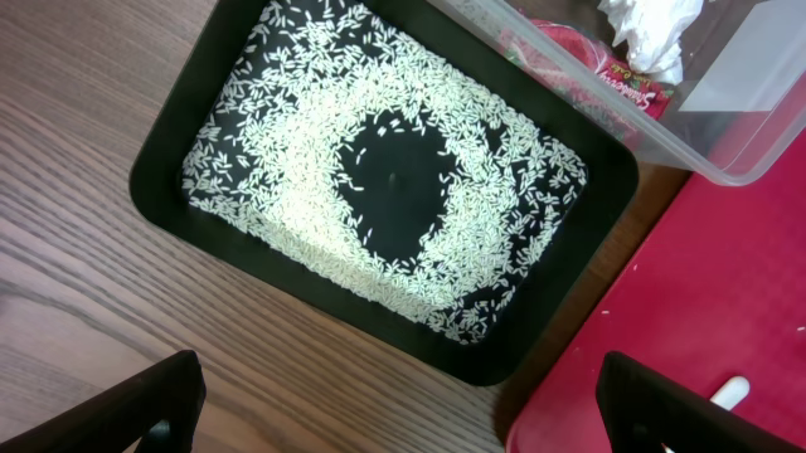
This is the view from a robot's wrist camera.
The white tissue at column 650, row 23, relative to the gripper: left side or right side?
Right
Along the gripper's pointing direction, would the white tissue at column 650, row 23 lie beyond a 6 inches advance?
Yes
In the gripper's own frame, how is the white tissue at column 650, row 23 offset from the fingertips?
Right 5.9 inches, up 3.0 inches, forward 8.1 inches
